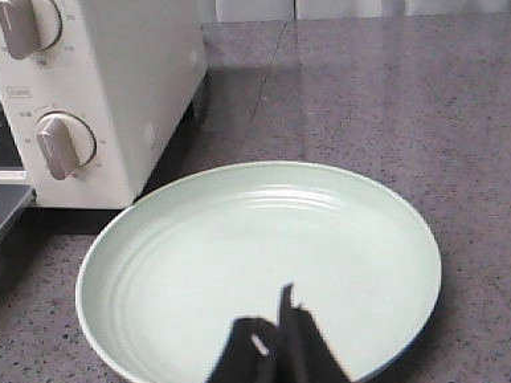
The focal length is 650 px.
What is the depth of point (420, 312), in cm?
32.2
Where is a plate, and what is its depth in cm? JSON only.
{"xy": [203, 255], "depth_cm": 39.9}
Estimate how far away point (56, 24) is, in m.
0.339
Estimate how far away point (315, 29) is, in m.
0.705
